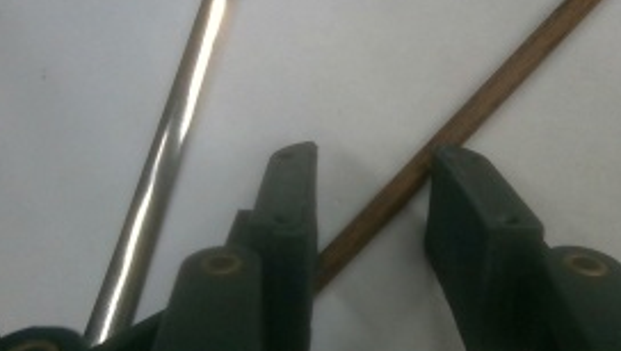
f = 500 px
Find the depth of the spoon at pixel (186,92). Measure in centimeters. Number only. 11.7
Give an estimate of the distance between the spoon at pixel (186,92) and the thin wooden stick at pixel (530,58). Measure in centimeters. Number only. 8.1
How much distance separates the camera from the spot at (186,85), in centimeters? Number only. 11.7
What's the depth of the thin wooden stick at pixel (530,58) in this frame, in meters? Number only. 0.113
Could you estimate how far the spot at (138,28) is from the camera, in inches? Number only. 4.7
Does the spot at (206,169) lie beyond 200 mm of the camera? No
